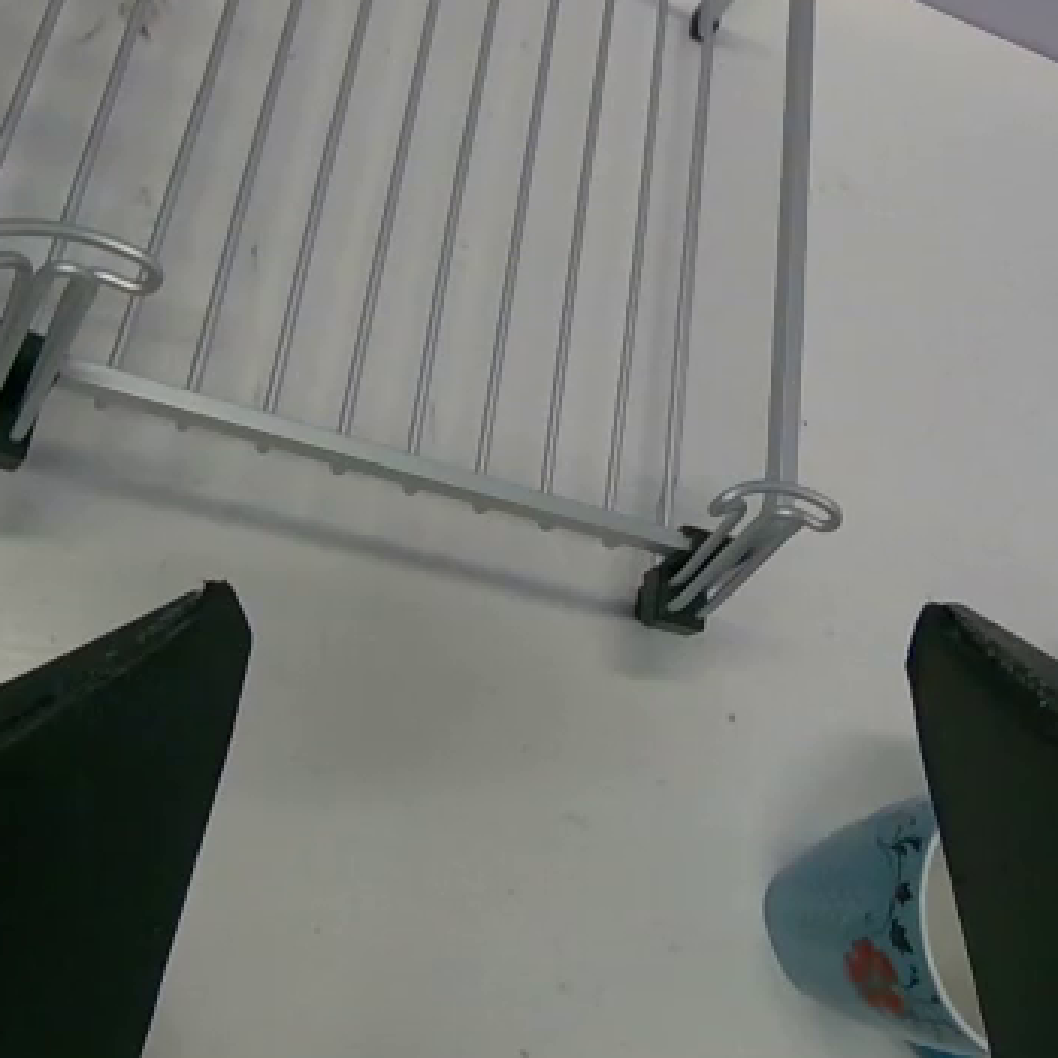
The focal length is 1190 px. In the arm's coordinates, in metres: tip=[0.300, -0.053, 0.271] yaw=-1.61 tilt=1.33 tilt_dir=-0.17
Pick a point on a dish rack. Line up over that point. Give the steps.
Dish rack: at (406, 83)
Where the gripper would land: (210, 841)
Offset right in the image ≈ 0.031 m
Offset up in the image ≈ 0.302 m
Image right, in the arm's axes = (cos(yaw), sin(yaw)) = (cos(-1.61), sin(-1.61)) = (-0.039, -0.999)
Image up, in the arm's axes = (-sin(yaw), cos(yaw)) = (0.999, -0.039)
Move = offset right · image right + offset up · image up = 0.031 · (-0.039, -0.999) + 0.302 · (0.999, -0.039) = (0.300, -0.043) m
Goal = tip + move = (0.300, -0.053) + (0.300, -0.043) = (0.600, -0.096) m
Length of the move = √(0.300² + (-0.043)²) = 0.303 m
Lined up to begin with (within 0.02 m)? 0.303 ≥ 0.02, so no
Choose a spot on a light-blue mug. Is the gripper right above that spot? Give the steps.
Light-blue mug: at (863, 926)
Where the gripper would land: (210, 841)
Offset right in the image ≈ 0.191 m
Offset up in the image ≈ -0.020 m
Image right, in the arm's axes = (cos(yaw), sin(yaw)) = (cos(-1.61), sin(-1.61)) = (-0.039, -0.999)
Image up, in the arm's axes = (-sin(yaw), cos(yaw)) = (0.999, -0.039)
Move = offset right · image right + offset up · image up = 0.191 · (-0.039, -0.999) + (-0.020) · (0.999, -0.039) = (-0.027, -0.190) m
Goal = tip + move = (0.300, -0.053) + (-0.027, -0.190) = (0.273, -0.243) m
Length of the move = √((-0.027)² + (-0.190)²) = 0.192 m
Lined up (within 0.02 m)? 0.192 ≥ 0.02, so no
